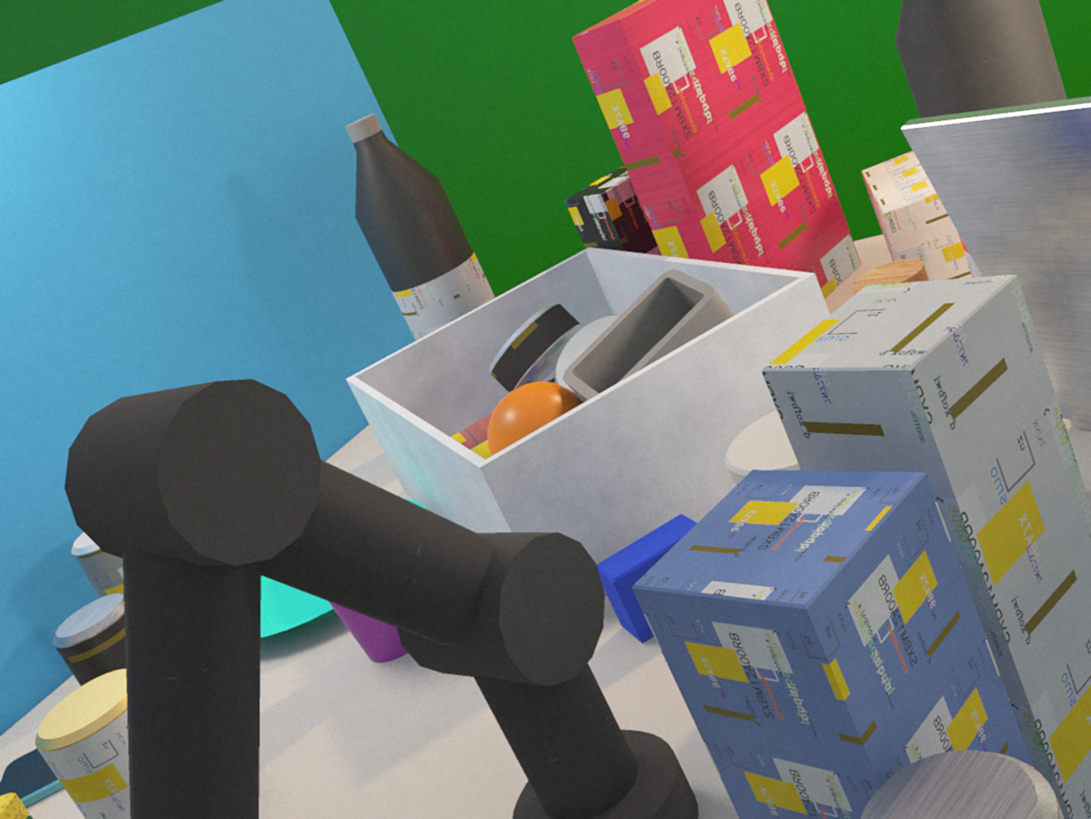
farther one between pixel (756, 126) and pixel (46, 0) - Pixel (46, 0).
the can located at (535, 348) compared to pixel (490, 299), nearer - The can located at (535, 348).
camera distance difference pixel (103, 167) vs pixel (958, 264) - 216 millimeters.
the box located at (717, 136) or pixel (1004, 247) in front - Pixel (1004, 247).
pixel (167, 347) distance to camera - 1211 millimeters.
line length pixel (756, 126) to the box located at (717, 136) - 56 millimeters.
